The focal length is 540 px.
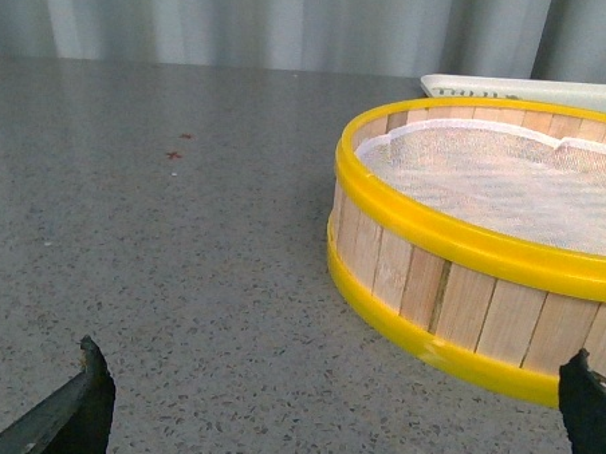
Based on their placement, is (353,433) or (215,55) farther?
(215,55)

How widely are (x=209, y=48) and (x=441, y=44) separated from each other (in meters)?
0.308

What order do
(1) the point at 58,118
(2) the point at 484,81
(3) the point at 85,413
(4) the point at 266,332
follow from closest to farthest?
(3) the point at 85,413 → (4) the point at 266,332 → (1) the point at 58,118 → (2) the point at 484,81

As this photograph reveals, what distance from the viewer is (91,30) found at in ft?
2.346

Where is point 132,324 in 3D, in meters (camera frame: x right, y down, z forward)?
(-0.078, 0.044, 0.238)

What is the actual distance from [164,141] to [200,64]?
317mm

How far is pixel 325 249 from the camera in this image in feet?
1.021

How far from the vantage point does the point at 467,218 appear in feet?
0.962

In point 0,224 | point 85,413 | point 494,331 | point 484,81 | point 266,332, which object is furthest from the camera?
point 484,81

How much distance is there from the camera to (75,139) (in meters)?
0.448

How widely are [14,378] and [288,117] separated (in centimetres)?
39.5

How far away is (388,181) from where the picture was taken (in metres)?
0.324

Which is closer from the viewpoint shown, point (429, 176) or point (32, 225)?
point (32, 225)

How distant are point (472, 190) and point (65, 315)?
0.237 meters

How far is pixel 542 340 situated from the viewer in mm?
199

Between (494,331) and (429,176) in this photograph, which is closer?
(494,331)

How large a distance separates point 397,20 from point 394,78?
7.0 cm

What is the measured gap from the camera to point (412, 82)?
720 mm

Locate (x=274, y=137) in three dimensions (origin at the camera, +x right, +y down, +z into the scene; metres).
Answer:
(-0.026, -0.079, 0.485)

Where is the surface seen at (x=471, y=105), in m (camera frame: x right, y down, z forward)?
(0.112, -0.081, 0.369)

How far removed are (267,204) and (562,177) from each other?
193 mm

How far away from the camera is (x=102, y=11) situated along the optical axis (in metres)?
0.708

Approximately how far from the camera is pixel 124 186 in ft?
1.221
